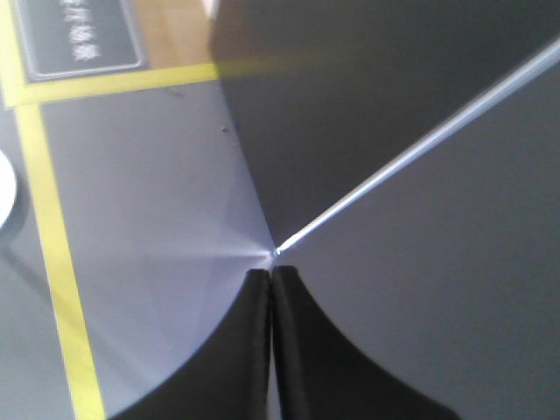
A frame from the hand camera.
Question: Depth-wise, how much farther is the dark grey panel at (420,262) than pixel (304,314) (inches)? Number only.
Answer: 18.1

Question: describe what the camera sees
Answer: A dark pointed gripper tip at the bottom sits over a grey surface marked with yellow lines, next to large dark grey panels with a bright strip between them, and part of a round white object shows at the left edge.

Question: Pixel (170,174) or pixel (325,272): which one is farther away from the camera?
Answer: pixel (170,174)

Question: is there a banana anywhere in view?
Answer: No, there's no banana in view.

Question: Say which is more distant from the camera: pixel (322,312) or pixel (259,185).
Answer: pixel (259,185)

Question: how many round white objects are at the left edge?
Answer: Just one, partly cut off.

